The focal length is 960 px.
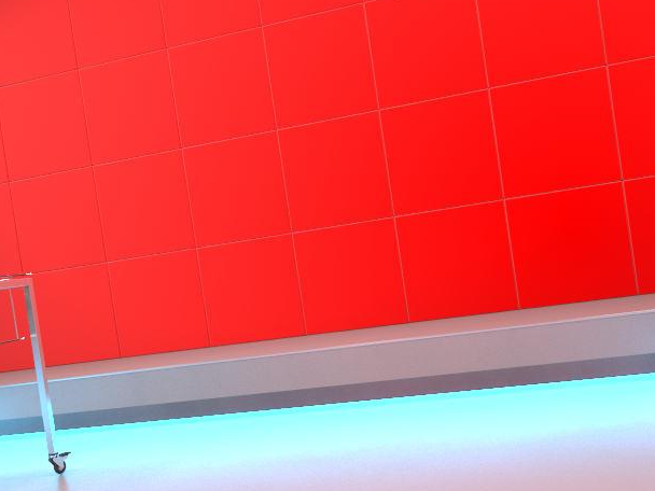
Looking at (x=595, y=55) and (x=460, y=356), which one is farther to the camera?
(x=595, y=55)

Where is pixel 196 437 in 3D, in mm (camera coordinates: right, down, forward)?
(-492, 724, 3541)

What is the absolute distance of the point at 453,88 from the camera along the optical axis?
14.5 feet

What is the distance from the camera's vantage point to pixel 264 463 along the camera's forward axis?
2889 millimetres

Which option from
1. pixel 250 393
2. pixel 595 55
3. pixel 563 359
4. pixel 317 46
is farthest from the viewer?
pixel 317 46

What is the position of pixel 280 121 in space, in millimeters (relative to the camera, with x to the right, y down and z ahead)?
(-227, -594, 4608)

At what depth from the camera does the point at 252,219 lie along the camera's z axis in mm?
4652

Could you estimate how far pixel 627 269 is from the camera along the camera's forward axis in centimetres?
424

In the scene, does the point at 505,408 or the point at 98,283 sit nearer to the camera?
the point at 505,408

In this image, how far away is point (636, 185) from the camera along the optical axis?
4.23 m

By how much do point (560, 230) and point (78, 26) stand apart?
2.59m

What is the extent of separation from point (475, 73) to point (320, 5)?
31.4 inches

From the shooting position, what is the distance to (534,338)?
3554mm

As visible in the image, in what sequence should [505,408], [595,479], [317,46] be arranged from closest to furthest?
[595,479]
[505,408]
[317,46]

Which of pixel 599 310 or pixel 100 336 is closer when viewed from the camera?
pixel 599 310

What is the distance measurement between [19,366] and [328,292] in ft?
5.74

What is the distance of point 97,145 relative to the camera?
4849 mm

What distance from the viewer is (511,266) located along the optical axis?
172 inches

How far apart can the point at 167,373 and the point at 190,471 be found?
1036 mm

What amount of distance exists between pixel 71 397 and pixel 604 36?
2.77m

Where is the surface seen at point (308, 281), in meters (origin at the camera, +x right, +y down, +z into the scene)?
(-0.09, 0.17, 4.59)

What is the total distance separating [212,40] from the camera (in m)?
4.69

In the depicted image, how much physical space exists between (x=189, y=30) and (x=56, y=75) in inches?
30.0
